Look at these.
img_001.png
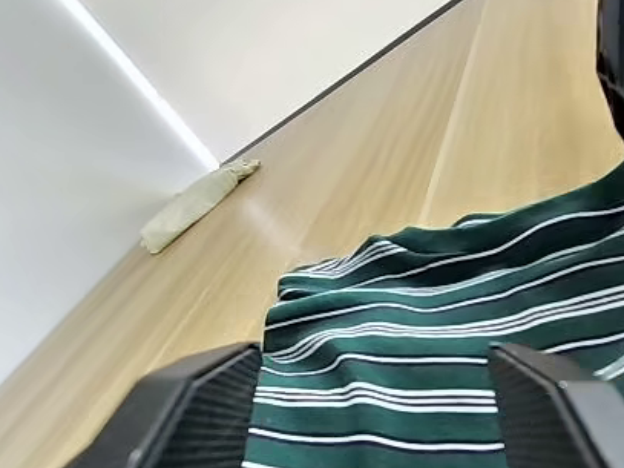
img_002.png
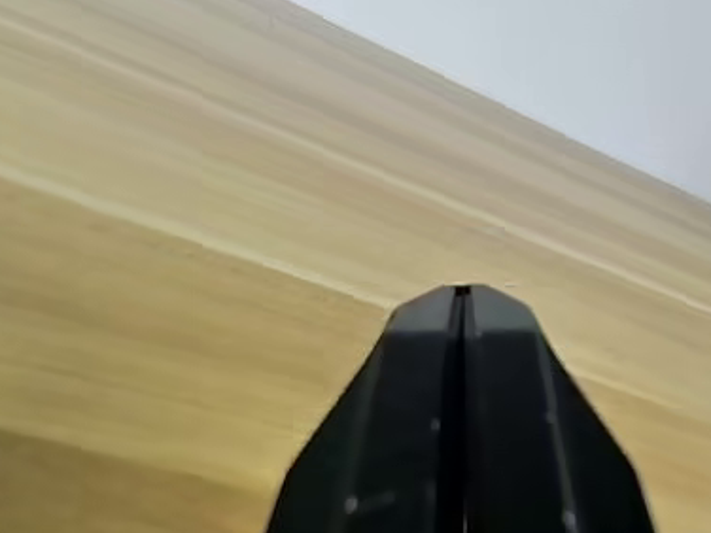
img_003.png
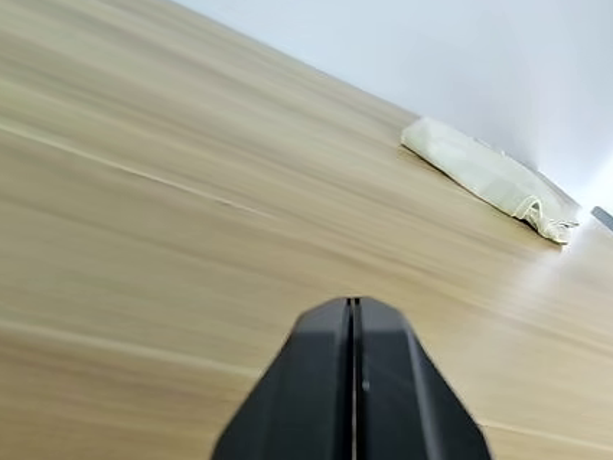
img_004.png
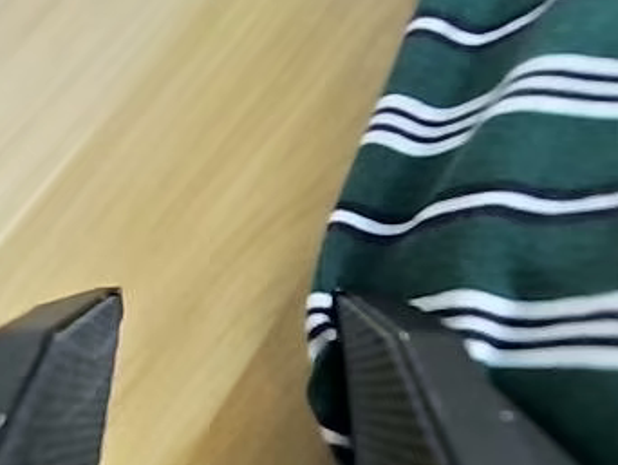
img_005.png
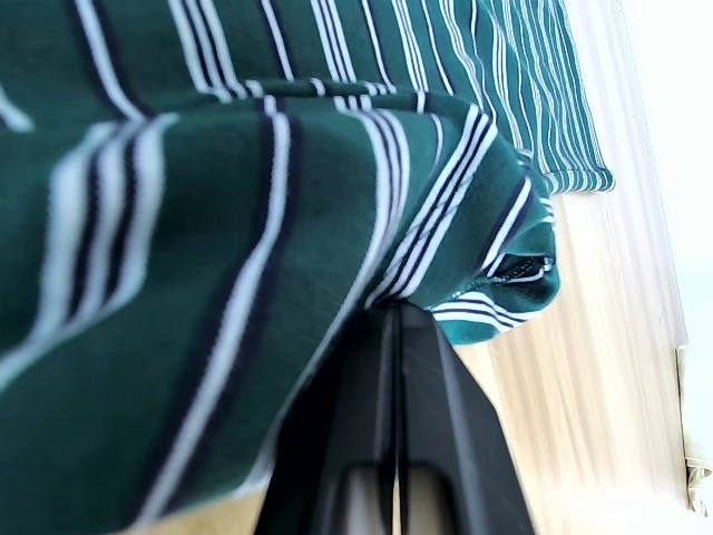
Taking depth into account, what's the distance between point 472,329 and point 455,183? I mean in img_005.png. The distance from point 472,329 to point 455,183 is 0.052 m.
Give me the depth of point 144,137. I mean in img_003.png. Looking through the camera, point 144,137 is about 0.271 m away.
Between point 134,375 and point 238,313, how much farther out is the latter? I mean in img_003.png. The depth gap between point 134,375 and the farther point 238,313 is 0.042 m.
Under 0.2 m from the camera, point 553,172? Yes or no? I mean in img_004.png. Yes
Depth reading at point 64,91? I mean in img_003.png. Seen from the camera, point 64,91 lies at a depth of 0.278 m.
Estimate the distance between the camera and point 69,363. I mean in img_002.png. From the look of it, point 69,363 is 0.139 m from the camera.
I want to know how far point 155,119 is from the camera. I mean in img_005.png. Measured from the camera, point 155,119 is 0.072 m away.
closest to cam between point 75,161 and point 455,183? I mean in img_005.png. Between point 455,183 and point 75,161, the nearer to the camera turns out to be point 75,161.
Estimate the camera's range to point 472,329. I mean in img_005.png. In camera coordinates, point 472,329 has a depth of 0.117 m.
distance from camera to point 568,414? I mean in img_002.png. Point 568,414 appears at a camera distance of 0.063 m.
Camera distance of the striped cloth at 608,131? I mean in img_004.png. The camera depth at the striped cloth at 608,131 is 0.088 m.
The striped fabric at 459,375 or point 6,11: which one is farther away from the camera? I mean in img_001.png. Seen from the camera, of the striped fabric at 459,375 and point 6,11 the further one is point 6,11.
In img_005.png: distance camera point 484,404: The distance between the camera and point 484,404 comes out to 0.060 m.
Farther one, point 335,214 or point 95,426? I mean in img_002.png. Measured from the camera, the farther of point 335,214 and point 95,426 is point 335,214.
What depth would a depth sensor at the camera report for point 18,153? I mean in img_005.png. The estimated depth of point 18,153 from the camera is 0.060 m.
